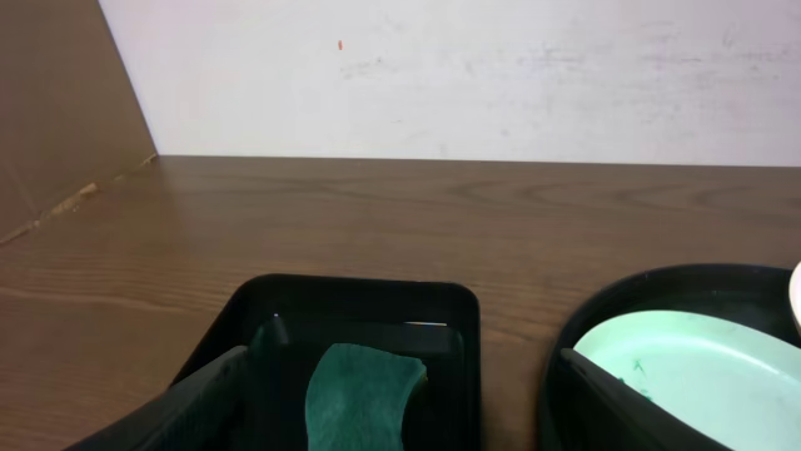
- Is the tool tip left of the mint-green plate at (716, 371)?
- yes
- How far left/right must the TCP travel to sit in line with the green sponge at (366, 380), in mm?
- left: 23 millimeters
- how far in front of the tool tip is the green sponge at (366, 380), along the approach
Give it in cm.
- approx. 11.5 centimeters
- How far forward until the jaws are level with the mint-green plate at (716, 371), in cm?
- approx. 13.1 centimeters
